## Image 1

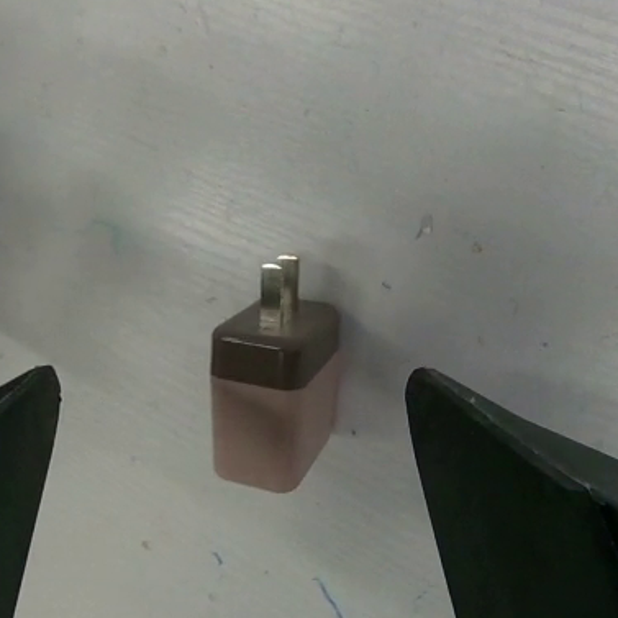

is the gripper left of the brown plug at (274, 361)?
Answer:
Yes.
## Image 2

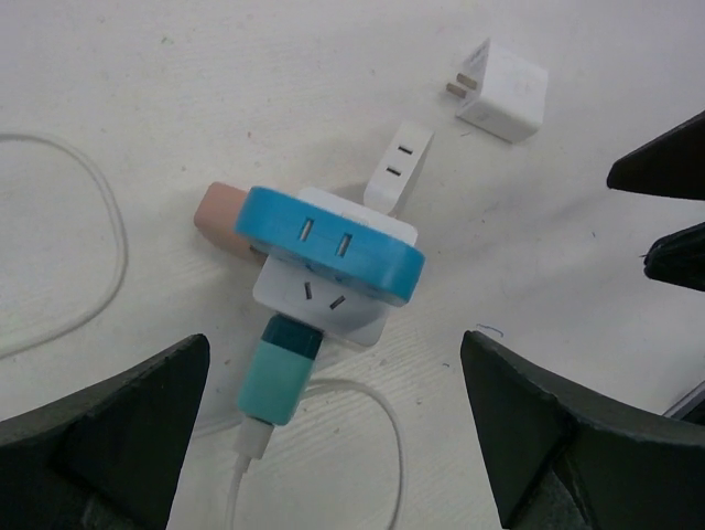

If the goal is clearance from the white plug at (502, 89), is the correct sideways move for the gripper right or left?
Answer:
left
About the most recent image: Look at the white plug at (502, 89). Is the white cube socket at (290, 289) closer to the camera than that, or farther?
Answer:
closer
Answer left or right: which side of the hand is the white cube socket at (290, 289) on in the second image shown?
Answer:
left
